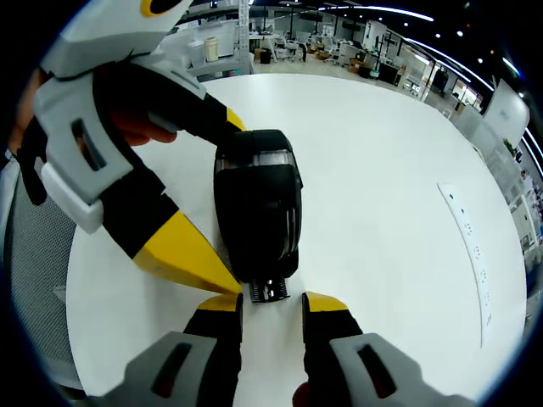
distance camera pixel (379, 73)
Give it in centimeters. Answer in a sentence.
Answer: Measured from the camera, pixel (379, 73) is 298.8 cm away.
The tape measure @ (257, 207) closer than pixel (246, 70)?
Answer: Yes
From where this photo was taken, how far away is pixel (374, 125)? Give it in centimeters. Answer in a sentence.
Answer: Seen from the camera, pixel (374, 125) lies at a depth of 27.3 cm.
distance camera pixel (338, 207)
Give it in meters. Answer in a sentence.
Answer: Pixel (338, 207) sits 0.173 m from the camera.
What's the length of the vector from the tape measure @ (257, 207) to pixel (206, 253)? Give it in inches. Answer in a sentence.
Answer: distance from the tape measure @ (257, 207) to pixel (206, 253) is roughly 1.2 in
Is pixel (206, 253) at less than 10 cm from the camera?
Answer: Yes
